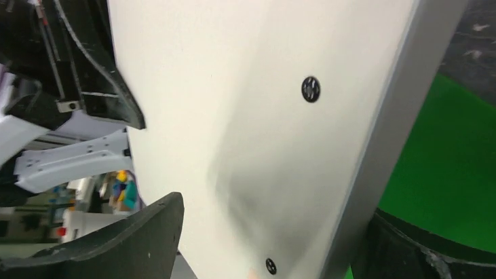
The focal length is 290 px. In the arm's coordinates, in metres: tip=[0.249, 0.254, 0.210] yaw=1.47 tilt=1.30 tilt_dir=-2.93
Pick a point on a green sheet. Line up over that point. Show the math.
Green sheet: at (469, 189)
Spot straight below the gripper: (260, 196)
Offset right in the picture ≈ 0.047 m
Offset up in the picture ≈ 0.021 m
Picture right, in the arm's axes = (cos(yaw), sin(yaw)) = (cos(1.47), sin(1.47)) = (0.101, 0.995)
Picture up, in the arm's axes = (-sin(yaw), cos(yaw)) = (-0.995, 0.101)
Move = offset right × picture right + offset up × picture up = 0.047 × (0.101, 0.995) + 0.021 × (-0.995, 0.101) = (-0.016, 0.049) m
Target = tip + move = (0.249, 0.254) + (-0.016, 0.049) = (0.233, 0.303) m
Distance to move = √((-0.016)² + 0.049²) = 0.052 m
Lined up before the move (within 0.02 m)? 0.052 ≥ 0.02, so no
